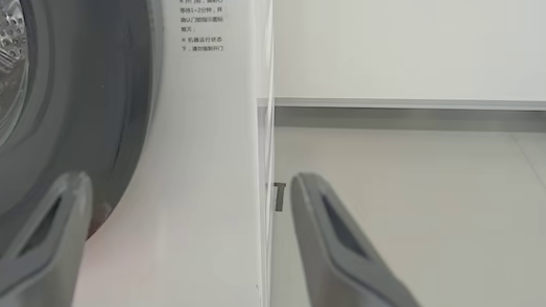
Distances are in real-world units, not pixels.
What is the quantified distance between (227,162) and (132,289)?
0.165m

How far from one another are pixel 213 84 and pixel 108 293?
235mm

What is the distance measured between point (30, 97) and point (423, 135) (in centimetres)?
84.8

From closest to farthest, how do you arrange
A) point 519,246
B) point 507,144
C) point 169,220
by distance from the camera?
point 169,220
point 519,246
point 507,144

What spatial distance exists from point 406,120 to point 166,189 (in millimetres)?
792

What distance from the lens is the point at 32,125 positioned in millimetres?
332

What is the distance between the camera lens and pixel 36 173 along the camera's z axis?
13.62 inches

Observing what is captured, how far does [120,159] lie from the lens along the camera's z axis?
324 millimetres

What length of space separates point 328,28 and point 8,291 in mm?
921

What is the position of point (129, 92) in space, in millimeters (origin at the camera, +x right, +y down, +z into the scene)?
(-85, -36, 297)

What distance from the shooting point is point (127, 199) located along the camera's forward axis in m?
0.392

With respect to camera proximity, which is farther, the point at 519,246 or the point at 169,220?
the point at 519,246

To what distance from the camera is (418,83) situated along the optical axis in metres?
1.005

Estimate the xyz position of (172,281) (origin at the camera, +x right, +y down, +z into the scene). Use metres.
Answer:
(-0.088, 0.111, 0.443)

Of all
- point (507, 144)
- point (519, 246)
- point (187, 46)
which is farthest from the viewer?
point (507, 144)

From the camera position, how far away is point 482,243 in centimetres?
80.1

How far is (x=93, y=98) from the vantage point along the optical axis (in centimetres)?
30.7

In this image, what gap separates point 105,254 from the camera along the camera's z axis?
42.5cm

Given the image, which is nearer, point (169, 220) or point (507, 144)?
point (169, 220)

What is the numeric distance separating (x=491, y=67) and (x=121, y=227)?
2.573ft

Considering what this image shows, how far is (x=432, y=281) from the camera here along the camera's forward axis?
0.736 m

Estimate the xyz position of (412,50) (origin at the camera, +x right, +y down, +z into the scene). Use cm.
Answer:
(23.9, -18.2, 96.7)
